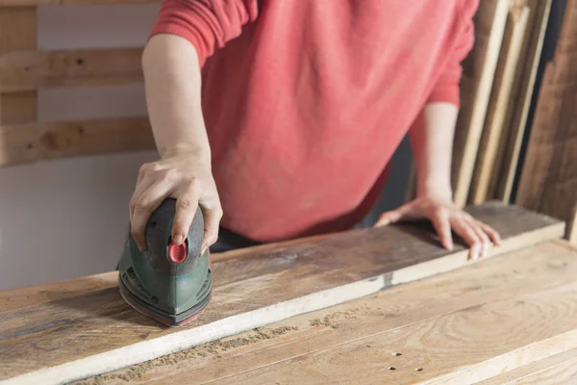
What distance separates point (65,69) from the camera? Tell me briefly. From the lens, point (65,69) is about 166 cm away.
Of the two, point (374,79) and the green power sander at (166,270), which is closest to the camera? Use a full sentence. Of point (374,79) and the green power sander at (166,270), the camera is closer to the green power sander at (166,270).
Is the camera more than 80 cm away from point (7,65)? yes
